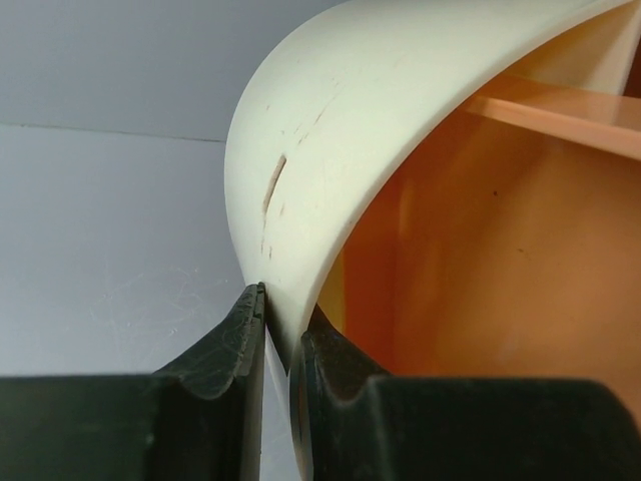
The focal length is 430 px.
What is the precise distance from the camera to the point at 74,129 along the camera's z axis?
17.09 inches

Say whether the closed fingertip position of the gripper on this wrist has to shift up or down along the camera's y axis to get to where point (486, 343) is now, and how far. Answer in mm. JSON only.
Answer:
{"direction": "down", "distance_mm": 23}

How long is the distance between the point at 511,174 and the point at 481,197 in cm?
1.4

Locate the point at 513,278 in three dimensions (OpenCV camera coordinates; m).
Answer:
(0.073, 0.014, 0.168)

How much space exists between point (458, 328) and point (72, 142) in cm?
41.5

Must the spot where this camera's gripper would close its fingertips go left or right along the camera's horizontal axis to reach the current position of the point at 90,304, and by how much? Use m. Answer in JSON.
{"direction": "left", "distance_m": 0.183}

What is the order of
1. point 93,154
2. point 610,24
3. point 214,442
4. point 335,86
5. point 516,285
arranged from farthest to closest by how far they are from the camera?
point 93,154, point 516,285, point 335,86, point 610,24, point 214,442

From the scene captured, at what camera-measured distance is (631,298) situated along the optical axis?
0.142m

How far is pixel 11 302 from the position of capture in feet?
1.070

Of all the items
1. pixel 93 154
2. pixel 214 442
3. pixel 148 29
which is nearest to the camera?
pixel 214 442

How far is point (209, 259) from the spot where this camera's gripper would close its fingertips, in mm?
303

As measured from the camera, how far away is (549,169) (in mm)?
146

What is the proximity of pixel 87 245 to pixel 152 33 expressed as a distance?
0.658 ft

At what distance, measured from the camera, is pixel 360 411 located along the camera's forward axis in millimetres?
33

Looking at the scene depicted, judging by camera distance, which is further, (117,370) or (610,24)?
(117,370)

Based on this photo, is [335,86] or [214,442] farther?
[335,86]

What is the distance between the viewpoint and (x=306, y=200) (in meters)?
0.122

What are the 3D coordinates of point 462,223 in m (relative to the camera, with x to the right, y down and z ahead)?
(0.055, -0.006, 0.175)

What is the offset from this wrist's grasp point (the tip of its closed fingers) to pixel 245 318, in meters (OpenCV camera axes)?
(-0.006, 0.001, -0.039)

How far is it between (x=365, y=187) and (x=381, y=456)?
7.7 centimetres

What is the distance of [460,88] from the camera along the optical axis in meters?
0.095

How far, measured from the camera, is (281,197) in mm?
135

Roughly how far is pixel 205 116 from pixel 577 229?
42.4 cm

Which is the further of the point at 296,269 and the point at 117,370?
the point at 117,370

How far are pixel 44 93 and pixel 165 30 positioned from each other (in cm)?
13.3

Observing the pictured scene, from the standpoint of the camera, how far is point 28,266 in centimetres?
34.6

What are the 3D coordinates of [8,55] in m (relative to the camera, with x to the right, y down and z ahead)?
(-0.271, -0.161, 0.354)
